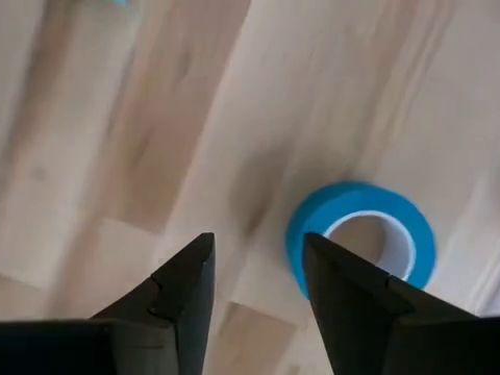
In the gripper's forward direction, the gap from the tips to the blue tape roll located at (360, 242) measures 5.5 centimeters.
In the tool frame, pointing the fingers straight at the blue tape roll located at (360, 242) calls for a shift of 5.5 centimeters to the right and 2.9 centimeters down.
